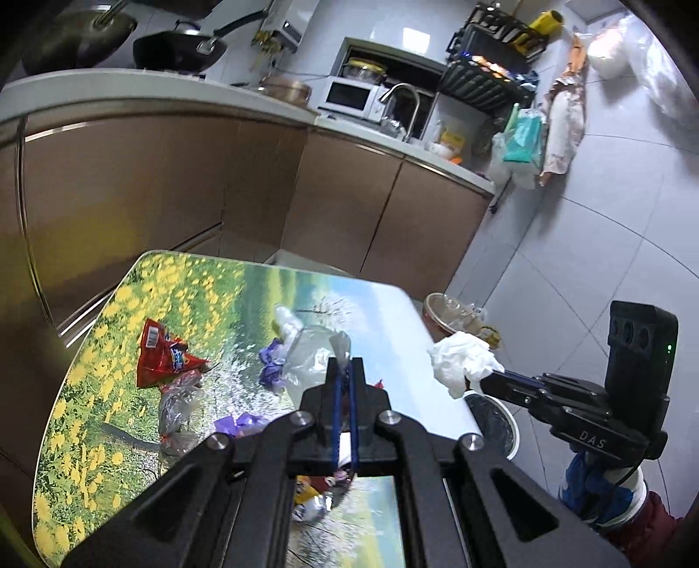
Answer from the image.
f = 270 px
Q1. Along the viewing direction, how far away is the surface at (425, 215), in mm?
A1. About 1168mm

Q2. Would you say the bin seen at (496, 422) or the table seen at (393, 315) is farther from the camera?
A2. The bin

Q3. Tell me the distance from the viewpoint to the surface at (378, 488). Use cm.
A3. About 23.6cm

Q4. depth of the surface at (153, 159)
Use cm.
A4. About 35.0cm

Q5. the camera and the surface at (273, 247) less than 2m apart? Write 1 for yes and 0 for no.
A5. 1

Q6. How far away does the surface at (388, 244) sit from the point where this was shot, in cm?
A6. About 127.2cm

